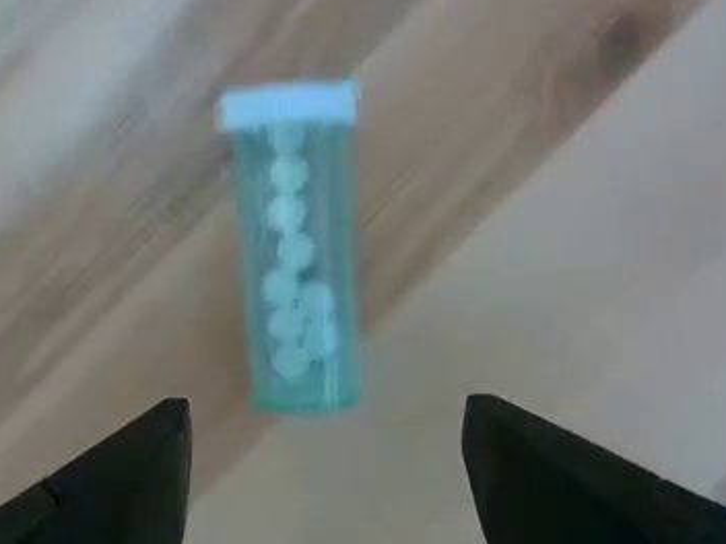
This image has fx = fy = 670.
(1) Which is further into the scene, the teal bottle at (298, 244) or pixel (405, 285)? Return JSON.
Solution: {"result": "pixel (405, 285)"}
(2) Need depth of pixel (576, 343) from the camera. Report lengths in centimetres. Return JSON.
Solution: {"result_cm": 16.2}
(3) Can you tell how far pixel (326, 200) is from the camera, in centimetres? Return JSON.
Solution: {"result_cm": 13.1}
